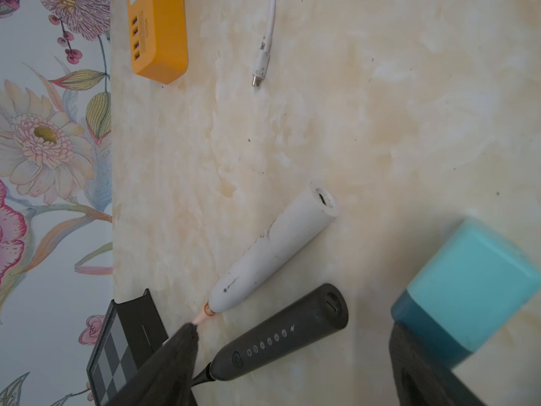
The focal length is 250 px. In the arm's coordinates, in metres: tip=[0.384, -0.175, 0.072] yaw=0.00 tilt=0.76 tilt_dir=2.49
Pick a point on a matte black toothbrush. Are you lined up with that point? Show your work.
Matte black toothbrush: at (281, 334)
Spot straight below the gripper: (360, 285)
Offset right in the picture ≈ -0.041 m
Offset up in the picture ≈ -0.030 m
Picture right, in the arm's axes = (cos(yaw), sin(yaw)) = (cos(0.00), sin(0.00)) = (1.000, 0.000)
Picture up, in the arm's axes = (-sin(yaw), cos(yaw)) = (0.000, 1.000)
Move = offset right × picture right + offset up × picture up = -0.041 × (1.000, 0.000) + (-0.030) × (0.000, 1.000) = (-0.041, -0.030) m
Target = tip + move = (0.384, -0.175) + (-0.041, -0.030) = (0.343, -0.205) m
Length of the move = √((-0.041)² + (-0.030)²) = 0.051 m
Lined up (within 0.02 m)? 0.051 ≥ 0.02, so no
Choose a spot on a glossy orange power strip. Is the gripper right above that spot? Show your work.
Glossy orange power strip: at (158, 33)
Spot straight below the gripper: (360, 285)
Offset right in the picture ≈ -0.175 m
Offset up in the picture ≈ 0.179 m
Picture right, in the arm's axes = (cos(yaw), sin(yaw)) = (cos(0.00), sin(0.00)) = (1.000, 0.000)
Picture up, in the arm's axes = (-sin(yaw), cos(yaw)) = (0.000, 1.000)
Move = offset right × picture right + offset up × picture up = -0.175 × (1.000, 0.000) + 0.179 × (0.000, 1.000) = (-0.175, 0.179) m
Target = tip + move = (0.384, -0.175) + (-0.175, 0.179) = (0.209, 0.004) m
Length of the move = √((-0.175)² + 0.179²) = 0.250 m
Lined up (within 0.02 m)? 0.250 ≥ 0.02, so no
